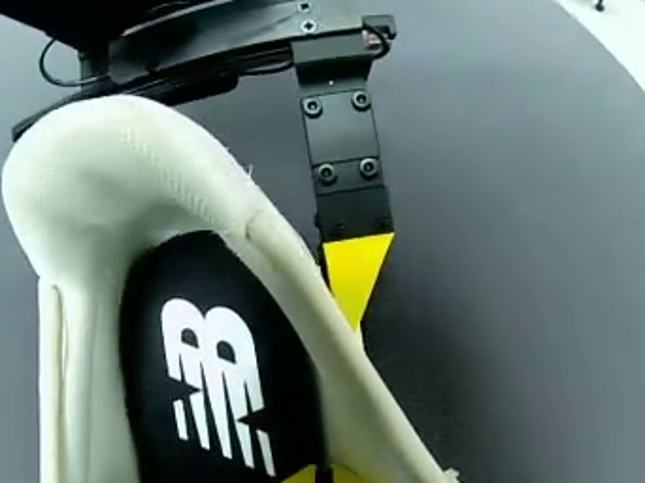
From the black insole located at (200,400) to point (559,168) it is 22 cm.
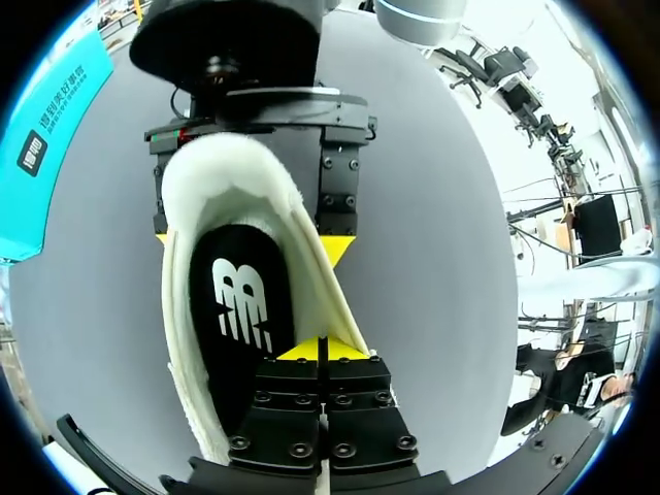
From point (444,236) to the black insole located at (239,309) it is 21 cm.
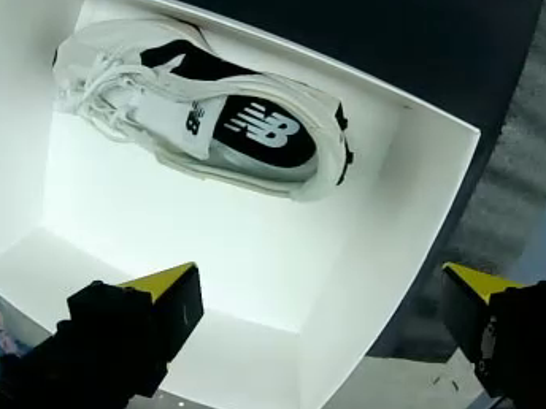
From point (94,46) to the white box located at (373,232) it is 30 cm.
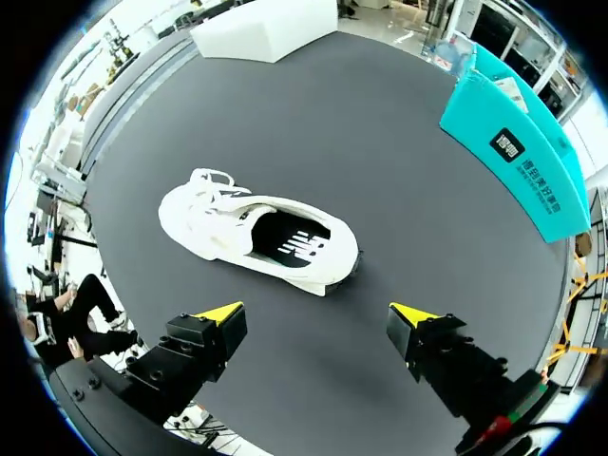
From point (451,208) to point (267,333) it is 33 cm.
